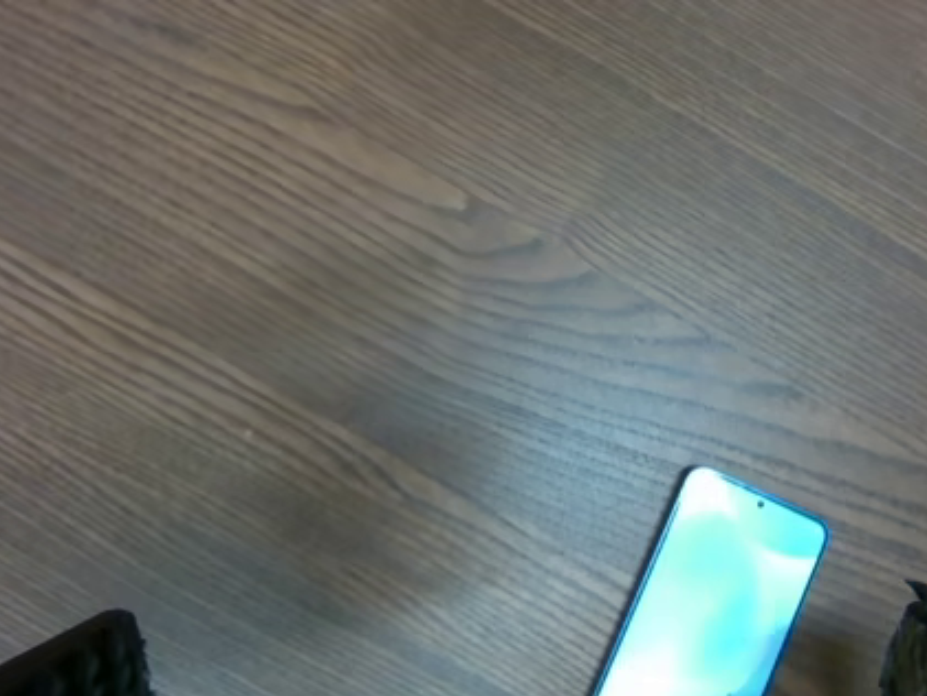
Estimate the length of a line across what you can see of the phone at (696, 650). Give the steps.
Real span ~ 7.6 cm
Edges: (624, 620), (770, 682)
Apparent span = sqrt((770 - 624)**2 + (682 - 620)**2) = 159 px
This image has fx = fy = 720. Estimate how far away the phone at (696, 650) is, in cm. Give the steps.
Depth = focal length * real span / apparent span = 720 * 7.6 / 159 = 34.4 cm
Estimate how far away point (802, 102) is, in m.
0.36
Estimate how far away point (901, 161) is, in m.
0.36
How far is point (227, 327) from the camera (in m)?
0.33
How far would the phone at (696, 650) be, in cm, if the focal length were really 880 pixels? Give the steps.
Depth = focal length * real span / apparent span = 880 * 7.6 / 159 = 42.1 cm
